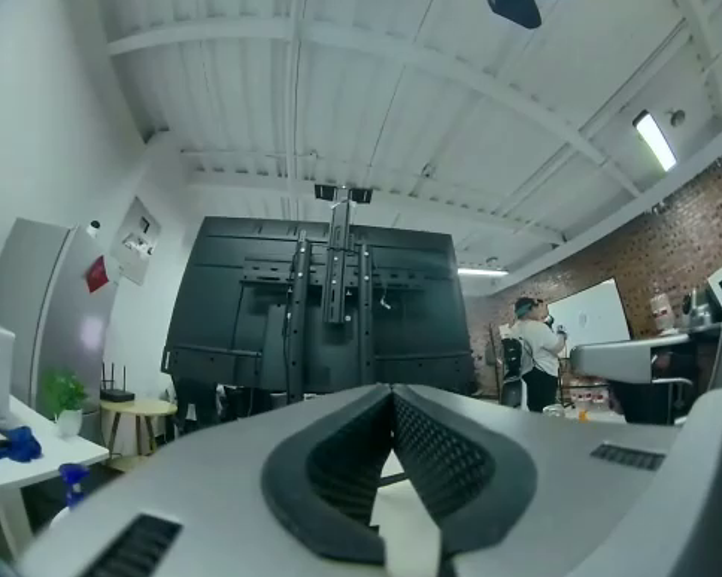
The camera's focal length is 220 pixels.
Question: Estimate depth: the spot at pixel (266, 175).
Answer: About 2.39 metres

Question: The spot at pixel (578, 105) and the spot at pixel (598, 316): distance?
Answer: About 2.74 metres

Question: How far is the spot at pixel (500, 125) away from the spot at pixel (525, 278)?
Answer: About 3.67 metres

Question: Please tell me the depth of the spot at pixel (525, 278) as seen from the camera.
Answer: About 4.13 metres

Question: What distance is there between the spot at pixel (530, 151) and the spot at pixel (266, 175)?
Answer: About 3.04 metres

